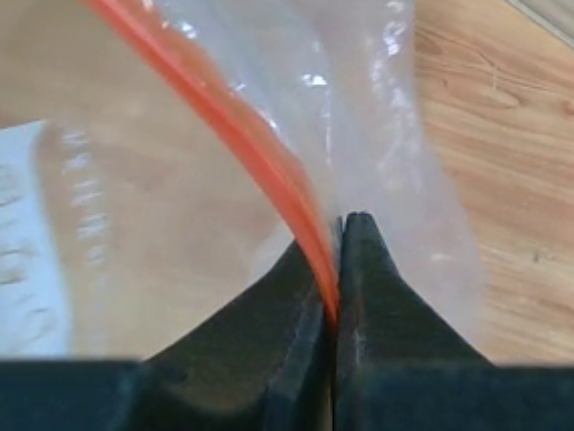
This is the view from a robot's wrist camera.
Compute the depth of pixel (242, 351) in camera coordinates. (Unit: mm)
about 85 mm
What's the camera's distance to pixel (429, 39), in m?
about 0.415 m
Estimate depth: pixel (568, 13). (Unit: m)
about 0.409 m
